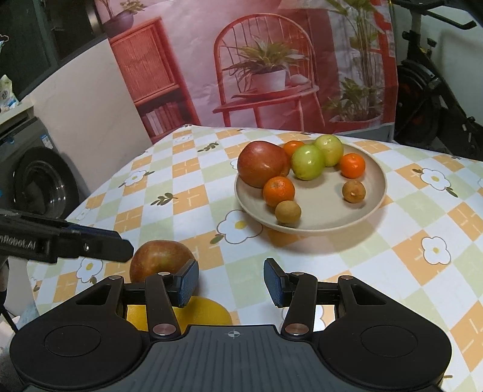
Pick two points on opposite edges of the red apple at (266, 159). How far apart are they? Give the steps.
Actual size ≈ 6.7 cm
Opposite edges: (238, 173), (284, 151)
Size in pixels = sqrt((284 - 238)^2 + (173 - 151)^2) = 51 px
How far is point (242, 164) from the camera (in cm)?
28.3
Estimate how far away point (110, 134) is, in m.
1.05
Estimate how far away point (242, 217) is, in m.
0.28
